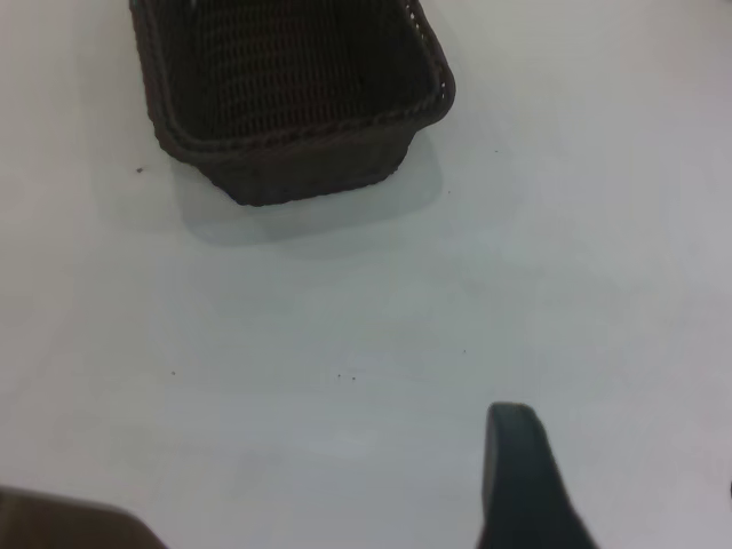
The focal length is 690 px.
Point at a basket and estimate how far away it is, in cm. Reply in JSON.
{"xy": [293, 100], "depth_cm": 57.5}
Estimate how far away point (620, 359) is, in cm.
47.7
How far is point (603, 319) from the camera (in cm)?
49.3
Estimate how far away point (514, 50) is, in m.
0.63
